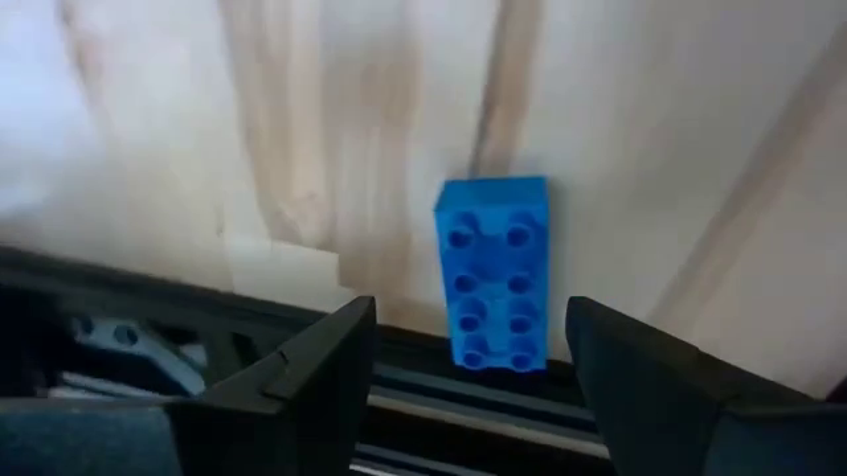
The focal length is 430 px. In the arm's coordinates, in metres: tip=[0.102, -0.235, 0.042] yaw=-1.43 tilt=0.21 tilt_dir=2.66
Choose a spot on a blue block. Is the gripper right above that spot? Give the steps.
Blue block: pixel (492, 270)
Spot straight below the gripper: (470, 268)
Offset right in the image ~ 0.007 m
Offset up in the image ~ 0.000 m
Image right, in the arm's axes = (cos(yaw), sin(yaw)) = (cos(-1.43), sin(-1.43)) = (0.140, -0.990)
Image up, in the arm's axes = (-sin(yaw), cos(yaw)) = (0.990, 0.140)
Move = offset right * image right + offset up * image up = 0.007 * (0.140, -0.990) + 0.000 * (0.990, 0.140) = (0.001, -0.007) m
Goal = tip + move = (0.102, -0.235) + (0.001, -0.007) = (0.103, -0.242) m
Distance to move = sqrt(0.001**2 + (-0.007)**2) = 0.007 m
Lined up (within 0.02 m)? 0.007 < 0.02, so yes
